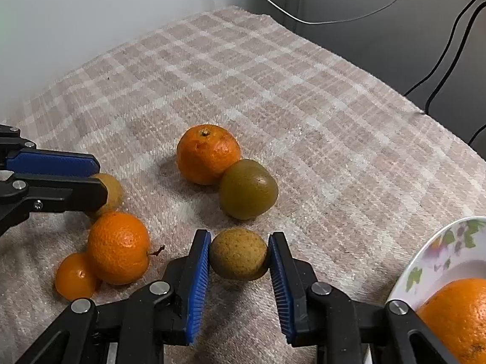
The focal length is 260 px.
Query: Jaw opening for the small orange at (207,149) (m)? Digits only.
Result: 0.038
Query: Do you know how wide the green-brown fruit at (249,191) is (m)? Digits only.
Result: 0.033
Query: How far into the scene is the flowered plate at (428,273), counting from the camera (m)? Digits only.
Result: 0.100
